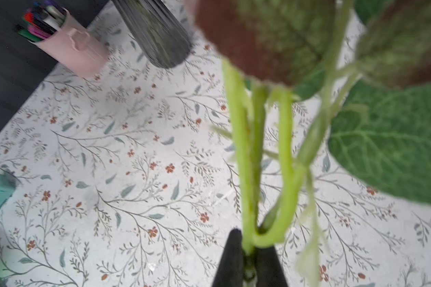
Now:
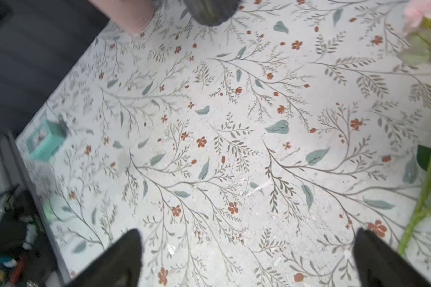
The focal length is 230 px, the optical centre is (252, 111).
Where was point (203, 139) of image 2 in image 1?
[171, 166]
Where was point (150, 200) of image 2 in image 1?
[125, 228]
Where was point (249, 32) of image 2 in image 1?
[202, 73]
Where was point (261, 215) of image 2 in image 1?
[228, 217]
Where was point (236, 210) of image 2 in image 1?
[207, 218]
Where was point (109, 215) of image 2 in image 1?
[81, 253]
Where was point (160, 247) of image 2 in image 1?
[140, 268]
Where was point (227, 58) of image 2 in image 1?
[185, 95]
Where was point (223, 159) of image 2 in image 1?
[192, 179]
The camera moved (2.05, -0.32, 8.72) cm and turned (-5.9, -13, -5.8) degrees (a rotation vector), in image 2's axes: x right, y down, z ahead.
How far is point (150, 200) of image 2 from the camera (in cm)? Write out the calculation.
Same point in image 1: (125, 228)
Lens distortion: small, but non-square pixels can throw off triangulation
Depth by eye ≈ 34.6 cm
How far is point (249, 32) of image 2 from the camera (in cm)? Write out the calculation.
Same point in image 1: (202, 73)
Lens distortion: small, but non-square pixels can throw off triangulation
Depth by eye ≈ 39.7 cm
